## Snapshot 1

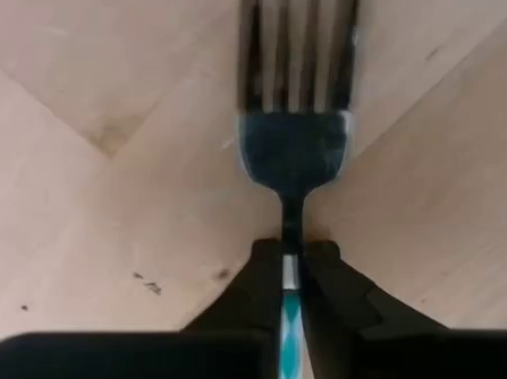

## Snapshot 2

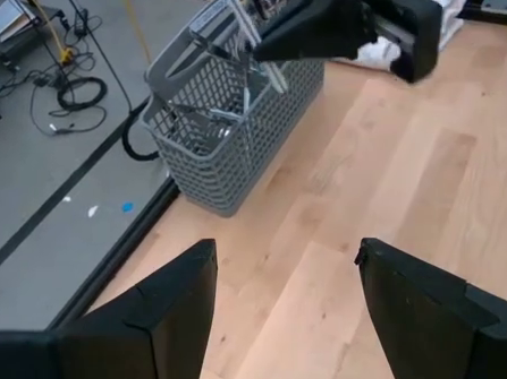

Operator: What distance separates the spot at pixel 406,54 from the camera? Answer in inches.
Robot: About 9.8 inches.
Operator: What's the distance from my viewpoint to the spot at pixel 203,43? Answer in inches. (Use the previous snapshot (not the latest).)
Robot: About 3.5 inches.
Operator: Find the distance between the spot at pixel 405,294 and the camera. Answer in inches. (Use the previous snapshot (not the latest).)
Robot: About 4.1 inches.
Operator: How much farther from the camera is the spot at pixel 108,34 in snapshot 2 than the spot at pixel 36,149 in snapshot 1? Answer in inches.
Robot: 92.7 inches.
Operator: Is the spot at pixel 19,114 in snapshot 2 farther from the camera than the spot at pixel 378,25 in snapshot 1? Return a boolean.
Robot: True
